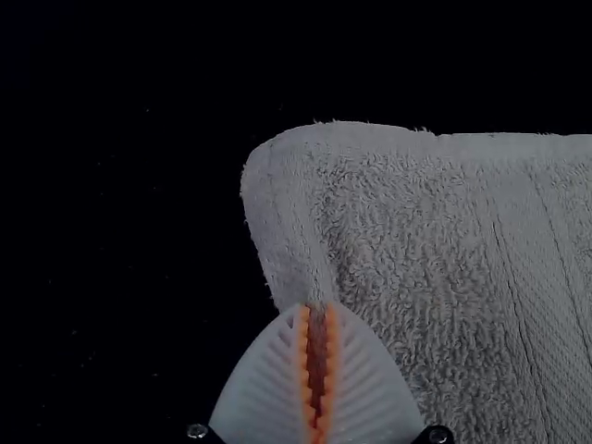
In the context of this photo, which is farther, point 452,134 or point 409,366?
point 452,134

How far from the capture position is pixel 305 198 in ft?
0.439

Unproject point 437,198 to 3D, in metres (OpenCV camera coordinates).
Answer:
(0.031, -0.009, 0.137)

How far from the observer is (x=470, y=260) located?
12.9 cm

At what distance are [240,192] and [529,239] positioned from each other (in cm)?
8.0

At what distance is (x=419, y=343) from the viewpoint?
0.391 feet

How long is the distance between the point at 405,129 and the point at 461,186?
0.079ft

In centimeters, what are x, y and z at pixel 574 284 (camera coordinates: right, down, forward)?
(7.0, 1.5, 12.5)

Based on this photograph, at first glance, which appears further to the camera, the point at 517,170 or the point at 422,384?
the point at 517,170

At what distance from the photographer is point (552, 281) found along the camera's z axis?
125 mm

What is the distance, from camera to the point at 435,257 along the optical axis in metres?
0.129

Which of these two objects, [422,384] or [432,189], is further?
[432,189]

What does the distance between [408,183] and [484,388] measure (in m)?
0.059

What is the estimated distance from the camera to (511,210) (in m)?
0.136

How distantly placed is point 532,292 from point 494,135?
0.051 m

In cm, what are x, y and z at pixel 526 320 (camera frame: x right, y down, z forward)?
(5.3, 2.3, 12.0)

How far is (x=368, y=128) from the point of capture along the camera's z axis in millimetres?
146

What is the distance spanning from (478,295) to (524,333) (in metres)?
0.016

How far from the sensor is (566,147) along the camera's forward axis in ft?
0.474

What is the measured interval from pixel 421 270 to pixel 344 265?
20mm

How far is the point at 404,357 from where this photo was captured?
0.384ft
